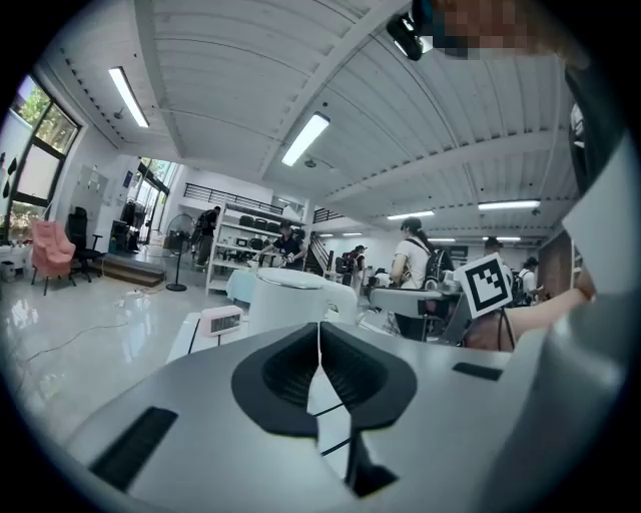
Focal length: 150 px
The distance between the camera and the spot at 354,181 comes out to 3.09 m.
The spot at 219,278 sits deeper in the scene than the spot at 415,143, by 1.49 m.
Between the spot at 333,165 and the spot at 240,243, the distance is 2.38 m.
